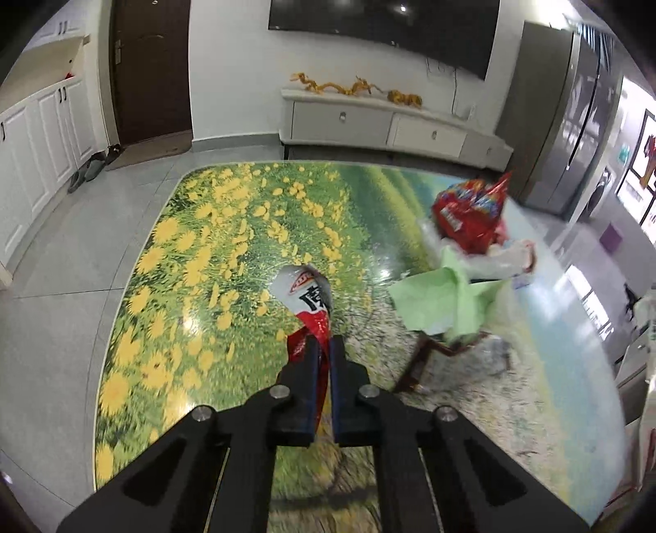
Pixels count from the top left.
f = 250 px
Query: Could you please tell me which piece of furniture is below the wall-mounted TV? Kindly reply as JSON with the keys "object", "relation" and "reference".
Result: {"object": "long white cabinet", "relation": "below", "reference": "wall-mounted TV"}
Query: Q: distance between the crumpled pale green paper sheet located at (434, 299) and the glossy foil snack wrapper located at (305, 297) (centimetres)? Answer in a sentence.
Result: Going straight from the crumpled pale green paper sheet located at (434, 299) to the glossy foil snack wrapper located at (305, 297) covers 11.3 cm.
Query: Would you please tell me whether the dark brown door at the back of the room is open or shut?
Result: Shut
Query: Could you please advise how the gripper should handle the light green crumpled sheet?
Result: Pinch a raised fold gently and lift it slowly so that it doesn't tear.
